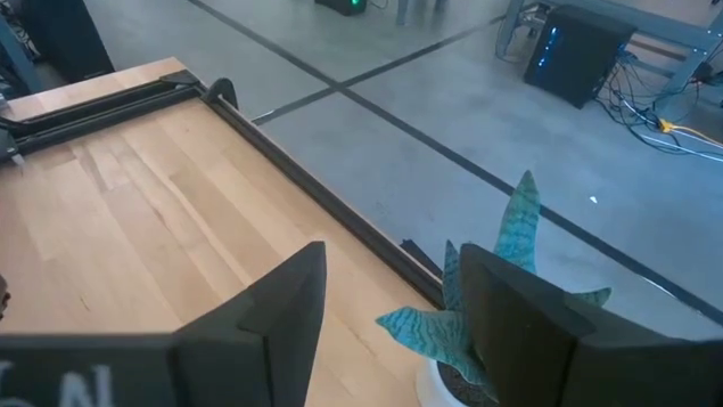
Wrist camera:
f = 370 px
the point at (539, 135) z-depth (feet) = 7.2
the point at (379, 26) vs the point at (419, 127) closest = point at (419, 127)
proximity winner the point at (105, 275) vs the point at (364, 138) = point at (105, 275)
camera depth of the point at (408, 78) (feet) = 8.4
